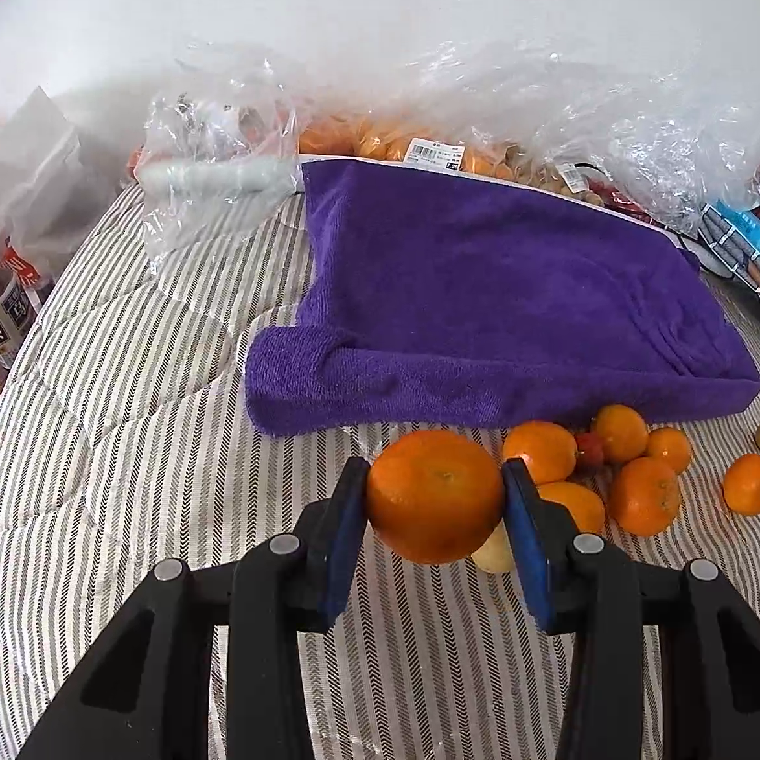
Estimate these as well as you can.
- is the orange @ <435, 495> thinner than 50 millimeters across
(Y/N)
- Y
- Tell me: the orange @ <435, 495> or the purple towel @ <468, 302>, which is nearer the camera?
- Of the purple towel @ <468, 302> and the orange @ <435, 495>, the one nearer the lens is the orange.
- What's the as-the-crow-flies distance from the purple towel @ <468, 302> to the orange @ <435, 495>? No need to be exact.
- Between the purple towel @ <468, 302> and the orange @ <435, 495>, the distance is 18 centimeters.
